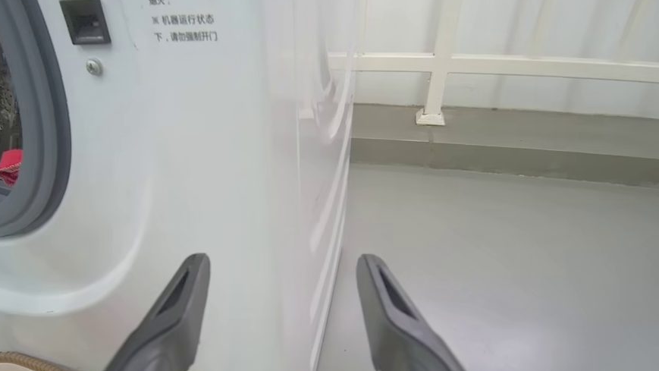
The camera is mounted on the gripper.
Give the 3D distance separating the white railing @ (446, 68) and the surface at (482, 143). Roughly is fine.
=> 20 centimetres
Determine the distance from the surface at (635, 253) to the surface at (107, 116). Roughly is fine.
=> 87 centimetres
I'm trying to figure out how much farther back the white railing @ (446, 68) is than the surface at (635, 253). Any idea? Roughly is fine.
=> 20 centimetres
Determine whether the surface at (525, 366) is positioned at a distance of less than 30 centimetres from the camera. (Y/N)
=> N
